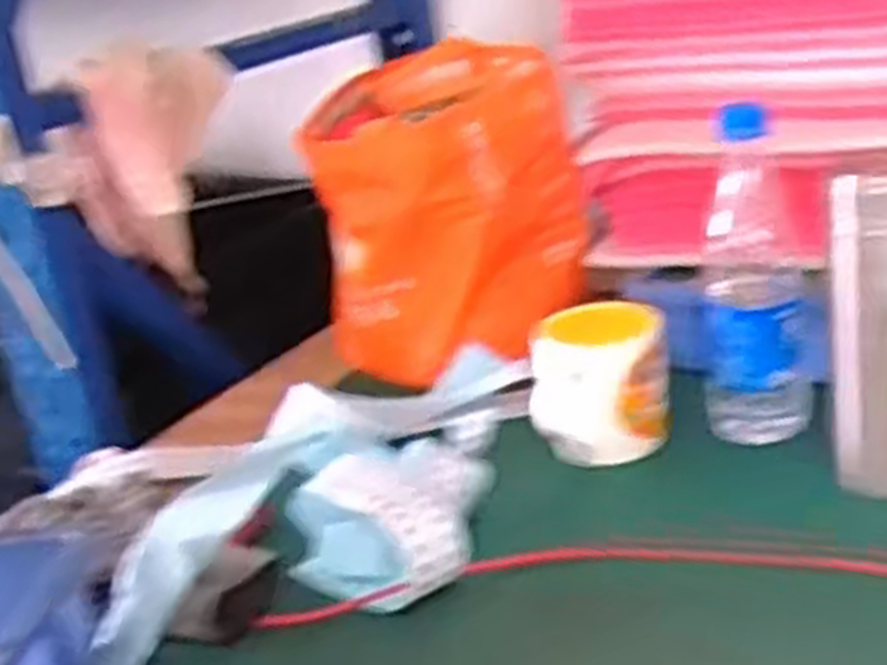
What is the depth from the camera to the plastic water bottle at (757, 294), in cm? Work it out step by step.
Opposite edges: (752, 101), (761, 446)
Actual size across the line of sight ≈ 23.2 cm
Size in pixels = √((761 - 752)² + (446 - 101)²) = 345 px
Focal length ≈ 1180 px
Depth = focal length × actual size / size in pixels = 1180 × 23.2 / 345 = 79.4 cm
